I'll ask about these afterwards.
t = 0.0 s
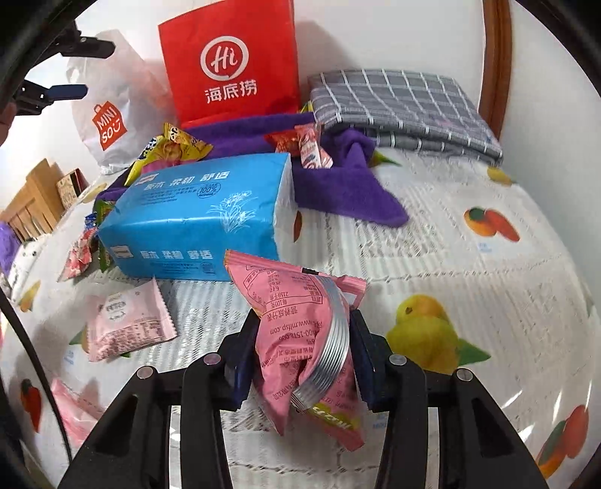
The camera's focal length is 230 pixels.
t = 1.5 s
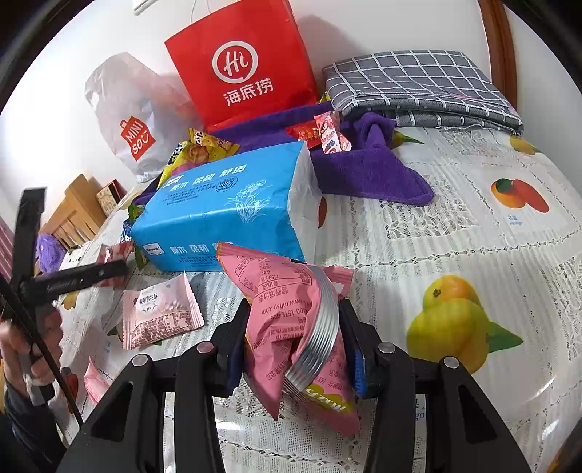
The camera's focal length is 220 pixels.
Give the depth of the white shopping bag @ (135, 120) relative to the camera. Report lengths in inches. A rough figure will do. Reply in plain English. The camera is 13 in from the white shopping bag @ (135, 120).
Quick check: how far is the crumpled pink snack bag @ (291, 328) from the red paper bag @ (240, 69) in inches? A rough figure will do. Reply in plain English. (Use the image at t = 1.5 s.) Straight line: 16 in.
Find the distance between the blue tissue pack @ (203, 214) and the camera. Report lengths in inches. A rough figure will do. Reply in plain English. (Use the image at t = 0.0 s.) Roughly 5 in from the viewpoint.
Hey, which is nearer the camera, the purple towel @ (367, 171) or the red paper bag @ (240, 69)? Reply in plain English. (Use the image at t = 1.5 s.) Closer: the purple towel
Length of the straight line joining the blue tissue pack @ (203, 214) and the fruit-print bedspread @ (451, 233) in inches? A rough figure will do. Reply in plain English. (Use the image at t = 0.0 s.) About 8 in apart.
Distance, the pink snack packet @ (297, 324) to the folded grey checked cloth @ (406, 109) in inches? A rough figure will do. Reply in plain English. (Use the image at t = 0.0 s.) Looks like 15 in.
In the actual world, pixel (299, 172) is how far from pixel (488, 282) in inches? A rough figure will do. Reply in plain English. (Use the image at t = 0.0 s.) Best guess: 7 in.
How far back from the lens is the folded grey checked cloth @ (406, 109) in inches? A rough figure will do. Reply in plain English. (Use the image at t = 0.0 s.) I'd say 12 in.
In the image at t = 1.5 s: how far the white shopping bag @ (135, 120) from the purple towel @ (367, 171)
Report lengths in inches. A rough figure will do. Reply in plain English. Around 18 in.
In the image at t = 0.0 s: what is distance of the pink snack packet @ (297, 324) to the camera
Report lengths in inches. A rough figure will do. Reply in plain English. About 3 in from the camera.
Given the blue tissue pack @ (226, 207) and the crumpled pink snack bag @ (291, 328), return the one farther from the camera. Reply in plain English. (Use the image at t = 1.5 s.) The blue tissue pack is deeper.
